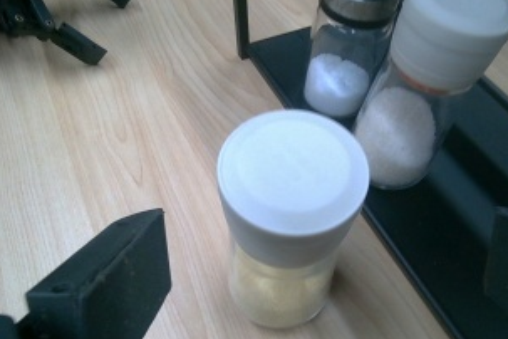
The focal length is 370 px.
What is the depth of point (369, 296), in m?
0.246
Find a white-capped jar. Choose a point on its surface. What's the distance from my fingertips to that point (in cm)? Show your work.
Where the fingertips would meet: at (319, 226), depth ~ 11.2 cm
White-capped jar: at (292, 165), depth ~ 13.2 cm
Forward = object depth - fingertip depth = 13.2 - 11.2 = 2.0 cm
Right of the fingertips ~ -0.8 cm
Down from the fingertips ~ -2.1 cm
Straight-line distance = sqrt(forward**2 + right**2 + down**2) = sqrt(2.0**2 + (-0.8)**2 + (-2.1)**2) = 3.0 cm
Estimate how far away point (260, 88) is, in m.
0.343
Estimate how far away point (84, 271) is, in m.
0.066
